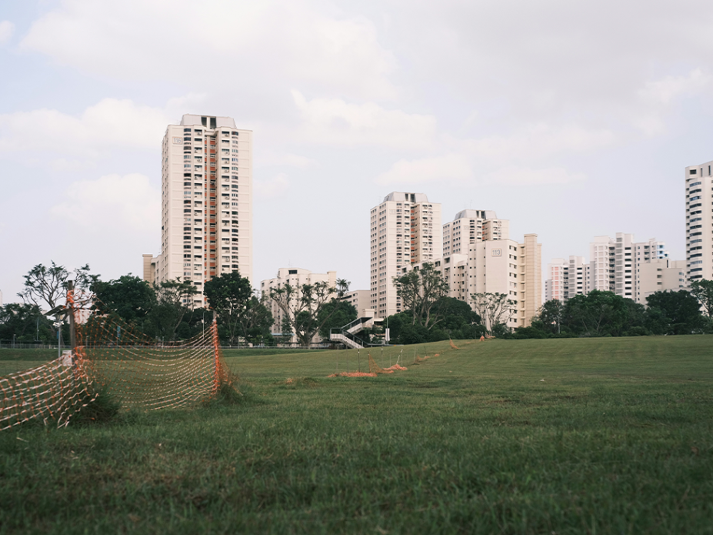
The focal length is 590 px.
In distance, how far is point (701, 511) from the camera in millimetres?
3319

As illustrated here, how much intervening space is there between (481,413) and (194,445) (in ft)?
13.6

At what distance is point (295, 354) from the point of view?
44917 mm

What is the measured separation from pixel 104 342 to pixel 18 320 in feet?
227

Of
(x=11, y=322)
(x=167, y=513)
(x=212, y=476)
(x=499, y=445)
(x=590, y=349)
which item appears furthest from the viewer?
(x=11, y=322)

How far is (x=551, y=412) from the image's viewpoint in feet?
26.6

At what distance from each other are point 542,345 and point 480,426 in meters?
36.8

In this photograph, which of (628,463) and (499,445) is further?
(499,445)

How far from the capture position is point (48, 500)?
366 cm

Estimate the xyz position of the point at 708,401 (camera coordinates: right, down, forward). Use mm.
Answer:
(5654, 2156, 9539)

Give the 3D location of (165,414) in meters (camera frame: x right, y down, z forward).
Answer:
(-2.62, 2.02, 7.99)

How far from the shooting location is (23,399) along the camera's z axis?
26.1 ft

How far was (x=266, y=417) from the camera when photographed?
765 cm

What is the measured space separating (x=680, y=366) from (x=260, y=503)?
2449 cm

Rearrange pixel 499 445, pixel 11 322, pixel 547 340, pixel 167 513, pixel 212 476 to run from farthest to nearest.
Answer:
pixel 11 322
pixel 547 340
pixel 499 445
pixel 212 476
pixel 167 513

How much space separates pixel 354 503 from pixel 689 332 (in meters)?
81.5

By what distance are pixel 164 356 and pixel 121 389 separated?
20394mm

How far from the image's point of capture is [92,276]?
242 ft

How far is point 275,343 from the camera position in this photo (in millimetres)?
71072

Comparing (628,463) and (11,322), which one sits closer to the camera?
(628,463)

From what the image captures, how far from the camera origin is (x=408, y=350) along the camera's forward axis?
4101 cm

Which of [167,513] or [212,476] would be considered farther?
[212,476]

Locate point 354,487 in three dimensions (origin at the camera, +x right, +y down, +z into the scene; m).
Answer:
(-0.01, 1.50, 4.00)
